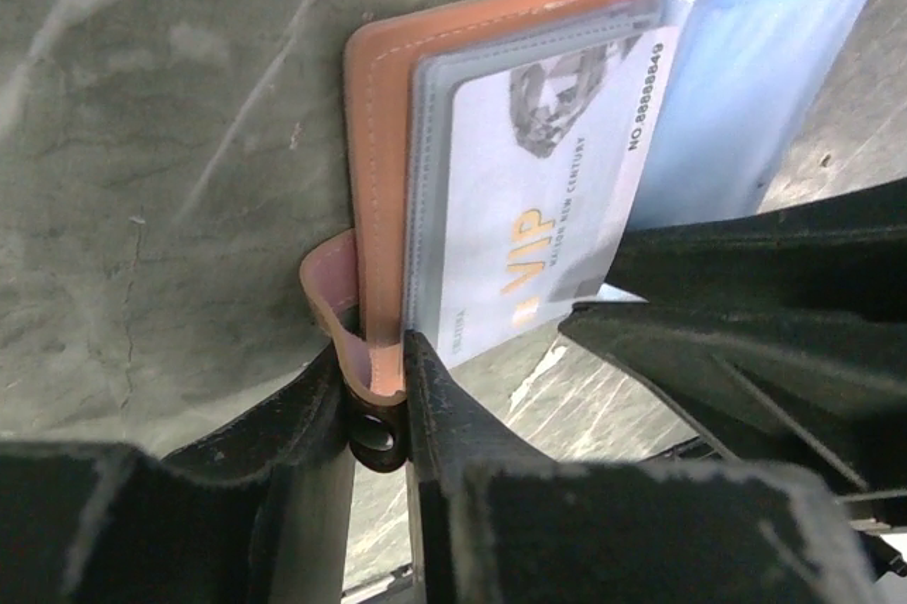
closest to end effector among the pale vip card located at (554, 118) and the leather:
the leather
